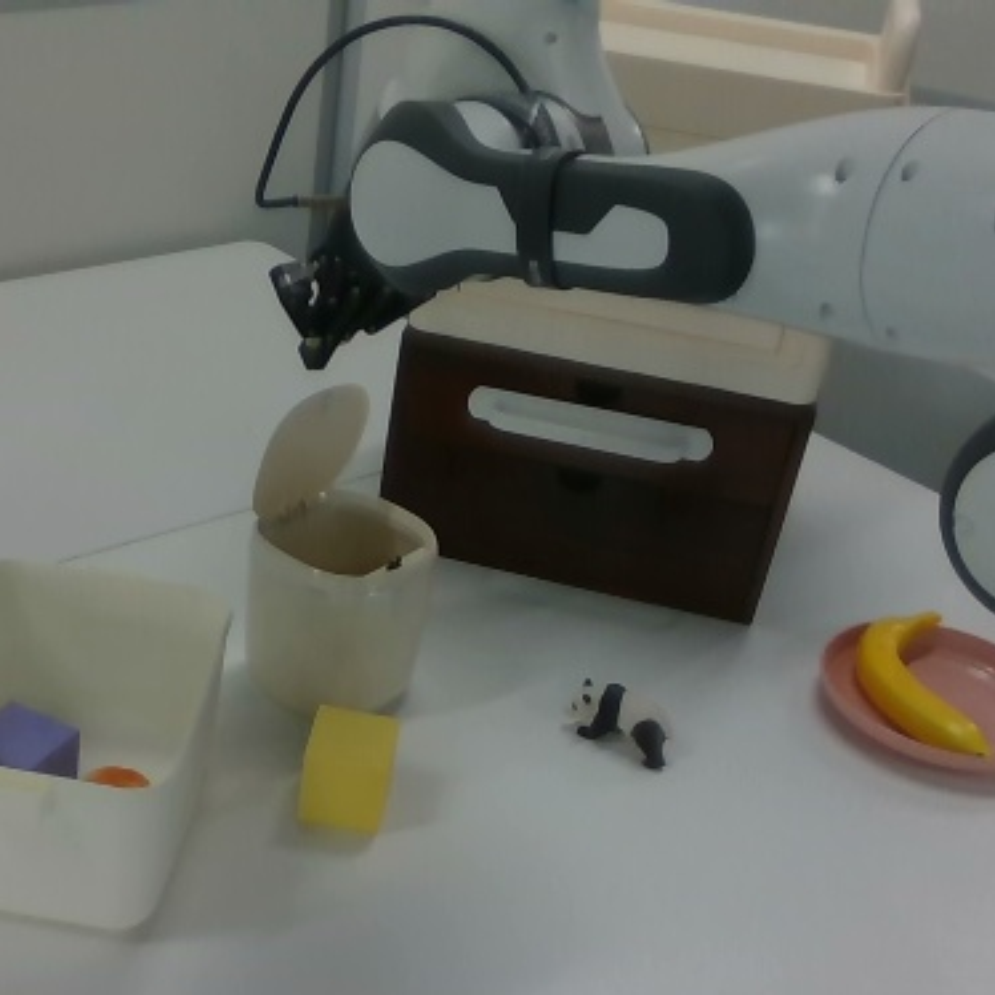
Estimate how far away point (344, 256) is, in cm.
106.8
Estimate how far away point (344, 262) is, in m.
1.08
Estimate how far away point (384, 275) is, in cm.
106.5
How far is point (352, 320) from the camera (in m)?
1.14
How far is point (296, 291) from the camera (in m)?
1.09
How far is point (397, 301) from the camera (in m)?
1.15
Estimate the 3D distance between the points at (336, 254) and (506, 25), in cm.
21.6
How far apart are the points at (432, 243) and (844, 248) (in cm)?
22.3
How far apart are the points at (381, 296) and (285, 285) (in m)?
0.07
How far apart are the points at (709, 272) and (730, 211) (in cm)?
2.9
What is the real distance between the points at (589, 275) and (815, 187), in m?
0.12
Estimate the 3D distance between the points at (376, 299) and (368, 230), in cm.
23.7
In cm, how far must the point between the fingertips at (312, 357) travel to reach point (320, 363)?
1.1
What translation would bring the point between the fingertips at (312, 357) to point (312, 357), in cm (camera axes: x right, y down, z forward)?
0.0, 0.3, -1.5
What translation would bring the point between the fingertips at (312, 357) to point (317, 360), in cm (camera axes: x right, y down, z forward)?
0.4, 0.4, -1.5
